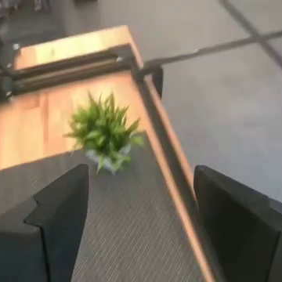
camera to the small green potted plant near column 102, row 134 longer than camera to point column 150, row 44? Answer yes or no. No.
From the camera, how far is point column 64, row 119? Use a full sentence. In this image, the depth of point column 64, row 119 is roughly 591 mm.
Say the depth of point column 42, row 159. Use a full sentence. The camera sees point column 42, row 159 at a depth of 531 mm.
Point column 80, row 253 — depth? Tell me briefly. The scene depth at point column 80, row 253 is 424 mm.
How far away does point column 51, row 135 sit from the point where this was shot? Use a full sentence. From the lens, point column 51, row 135 is about 567 mm away.
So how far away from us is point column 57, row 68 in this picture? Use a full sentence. The picture puts point column 57, row 68 at a depth of 679 mm.
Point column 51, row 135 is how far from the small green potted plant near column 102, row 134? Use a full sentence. A string stretched from the small green potted plant near column 102, row 134 to point column 51, row 135 would measure 206 mm.
